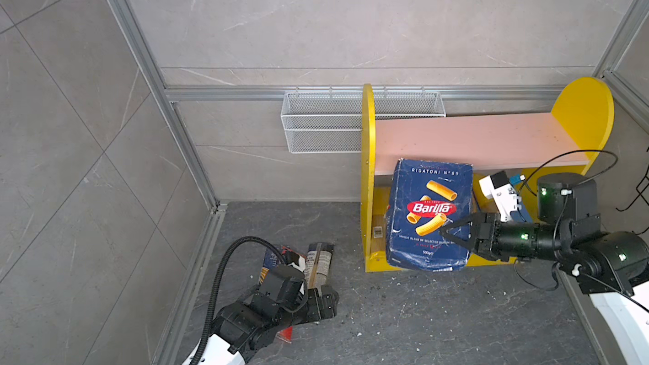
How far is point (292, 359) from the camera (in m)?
0.870
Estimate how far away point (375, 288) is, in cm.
100.1
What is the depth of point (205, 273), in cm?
104.1
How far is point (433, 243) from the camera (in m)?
0.588
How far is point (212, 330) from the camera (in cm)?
49.6
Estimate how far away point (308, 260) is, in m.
1.036
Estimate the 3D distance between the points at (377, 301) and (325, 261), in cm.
20.1
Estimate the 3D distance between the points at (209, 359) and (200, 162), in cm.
83.9
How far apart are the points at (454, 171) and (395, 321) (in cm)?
48.8
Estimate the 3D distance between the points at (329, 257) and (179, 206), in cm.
48.8
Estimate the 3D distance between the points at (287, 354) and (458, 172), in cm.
62.8
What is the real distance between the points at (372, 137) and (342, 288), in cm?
49.5
